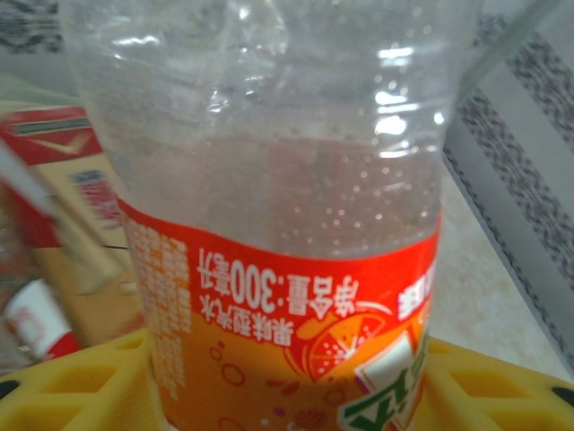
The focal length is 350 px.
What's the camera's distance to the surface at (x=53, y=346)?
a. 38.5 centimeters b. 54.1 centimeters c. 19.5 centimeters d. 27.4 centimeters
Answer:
c
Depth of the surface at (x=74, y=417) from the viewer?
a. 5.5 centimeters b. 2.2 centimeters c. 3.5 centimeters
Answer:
a
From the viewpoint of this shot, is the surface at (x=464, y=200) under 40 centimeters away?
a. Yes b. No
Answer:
b
